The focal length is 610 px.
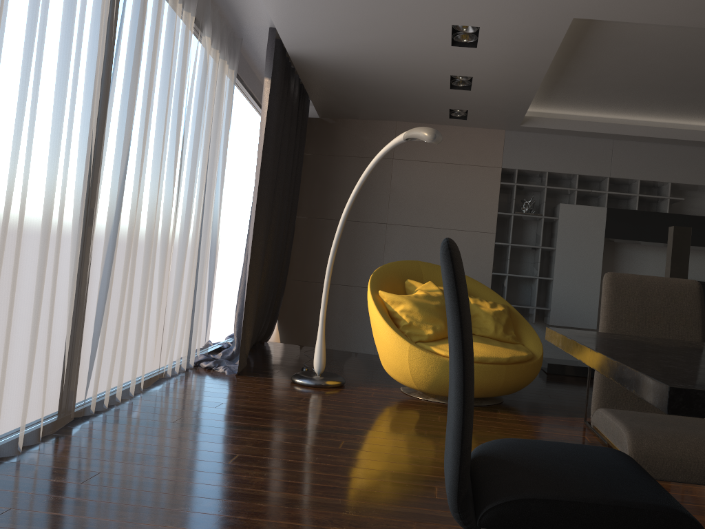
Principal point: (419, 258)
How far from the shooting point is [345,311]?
6.49 metres

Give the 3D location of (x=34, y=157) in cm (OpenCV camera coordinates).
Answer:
(-154, -41, 243)

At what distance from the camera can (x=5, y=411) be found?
7.85ft

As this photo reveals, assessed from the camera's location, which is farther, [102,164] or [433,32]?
[433,32]

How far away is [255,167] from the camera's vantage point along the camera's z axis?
6.46 metres

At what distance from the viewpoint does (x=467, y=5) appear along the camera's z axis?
3.59m

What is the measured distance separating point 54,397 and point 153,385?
1278mm

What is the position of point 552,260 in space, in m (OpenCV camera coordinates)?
(1.43, 0.02, 6.51)

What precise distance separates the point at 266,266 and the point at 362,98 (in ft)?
5.99

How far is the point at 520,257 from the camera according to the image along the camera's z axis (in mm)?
6726

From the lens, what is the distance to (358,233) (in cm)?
650

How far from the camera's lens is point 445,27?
3931 mm

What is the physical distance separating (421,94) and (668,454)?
14.0ft

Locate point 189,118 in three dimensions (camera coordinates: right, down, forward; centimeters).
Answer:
(-155, -94, 408)

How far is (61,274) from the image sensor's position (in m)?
2.69

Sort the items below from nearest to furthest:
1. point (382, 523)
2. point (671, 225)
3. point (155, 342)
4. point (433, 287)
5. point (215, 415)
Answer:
point (382, 523) → point (215, 415) → point (155, 342) → point (433, 287) → point (671, 225)

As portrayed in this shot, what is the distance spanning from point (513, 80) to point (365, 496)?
11.6 feet

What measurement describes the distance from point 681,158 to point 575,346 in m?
5.56

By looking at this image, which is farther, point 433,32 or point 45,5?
point 433,32

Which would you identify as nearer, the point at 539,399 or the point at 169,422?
the point at 169,422

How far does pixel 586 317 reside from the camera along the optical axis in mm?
6321

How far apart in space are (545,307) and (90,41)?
5035 mm

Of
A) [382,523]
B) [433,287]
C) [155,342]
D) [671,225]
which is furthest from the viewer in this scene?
[671,225]
